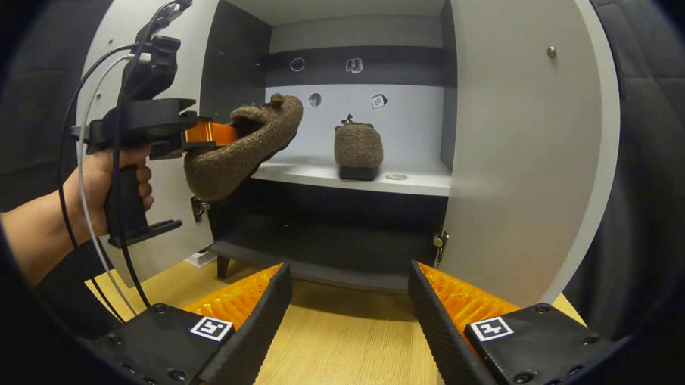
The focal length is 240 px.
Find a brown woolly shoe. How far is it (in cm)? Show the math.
Location: (359, 148)
Edges: (334, 147), (382, 147)
Apparent span = 382 − 334 = 48 px
Physical span ≈ 6.7 cm
Distance from the camera = focal length × physical span / apparent span = 240 × 6.7 / 48 = 33.5 cm
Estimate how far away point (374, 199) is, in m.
0.608
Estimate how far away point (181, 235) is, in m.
0.346
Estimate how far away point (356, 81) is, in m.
0.593
